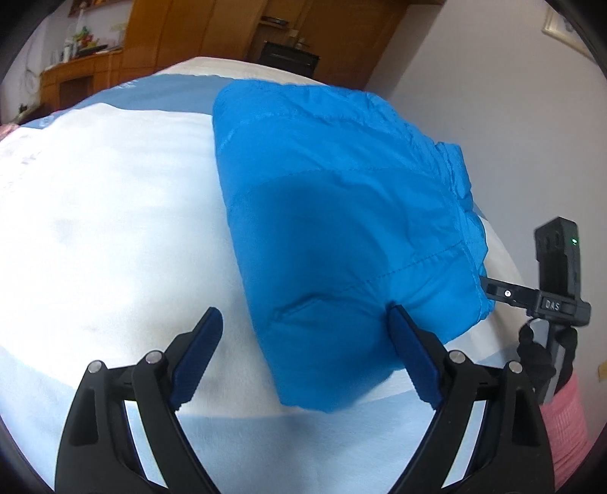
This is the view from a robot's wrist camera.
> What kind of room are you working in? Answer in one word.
Bedroom
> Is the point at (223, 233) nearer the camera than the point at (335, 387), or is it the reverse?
the point at (335, 387)
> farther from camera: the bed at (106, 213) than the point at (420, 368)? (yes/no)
yes
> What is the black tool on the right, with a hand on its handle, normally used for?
Gripping and picking up objects
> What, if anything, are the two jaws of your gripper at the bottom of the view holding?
Nothing
